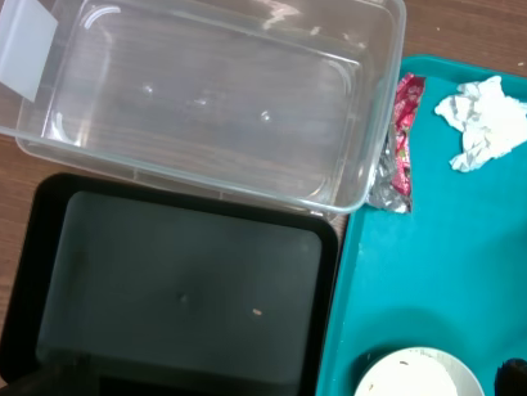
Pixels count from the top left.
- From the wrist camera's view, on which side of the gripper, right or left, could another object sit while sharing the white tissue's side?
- Right.
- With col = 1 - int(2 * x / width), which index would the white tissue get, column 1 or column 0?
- Column 0.
